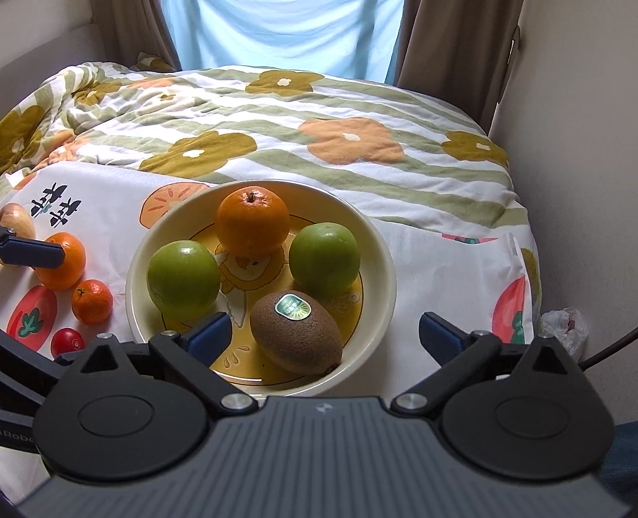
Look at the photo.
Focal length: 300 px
Query: How wide does the brown kiwi seen at 297,339 measure, in inches? Answer in a sentence.
Result: The true width of the brown kiwi seen at 297,339 is 2 in.
Query: What is the distance between the brown kiwi seen at 297,339 and the cream bowl seen at 383,255, measured point to point, in inches? Answer in a sentence.
Result: The distance from the brown kiwi seen at 297,339 to the cream bowl seen at 383,255 is 4 in.
Query: What is the depth value of the plastic bag seen at 564,323, in inches? Answer in a sentence.
Result: Along the camera's viewing axis, the plastic bag seen at 564,323 is 20 in out.
Query: If I drew a straight line from the small mandarin seen at 93,301 to the plastic bag seen at 564,323, how long would it be, in inches? Answer in a sentence.
Result: As the crow flies, the small mandarin seen at 93,301 to the plastic bag seen at 564,323 is 33 in.
Query: The small mandarin seen at 93,301 is how far from the camera, in inches? Answer in a sentence.
Result: In camera coordinates, the small mandarin seen at 93,301 has a depth of 7 in.
